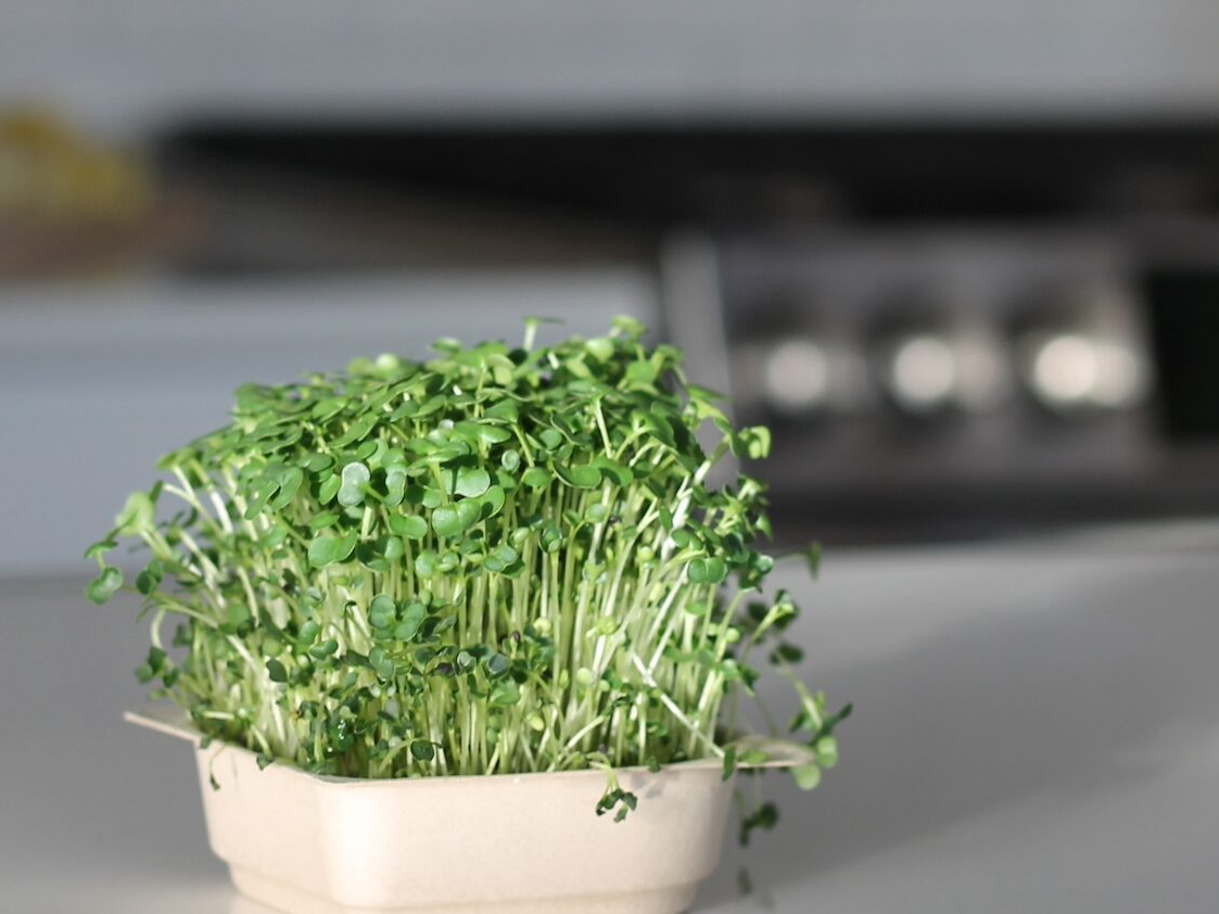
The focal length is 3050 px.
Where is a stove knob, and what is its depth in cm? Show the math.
Pixel: (1078, 369)
Edges: (1018, 357), (1140, 384)
Size in the image = sqrt((1140 - 1018)**2 + (384 - 357)**2) = 125 px
Physical size ~ 5.0 cm
Distance from the camera = focal length * physical size / size in the image = 3050 * 5.0 / 125 = 122.0 cm
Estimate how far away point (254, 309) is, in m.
1.09
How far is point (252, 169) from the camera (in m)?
1.37
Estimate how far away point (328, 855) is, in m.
0.35
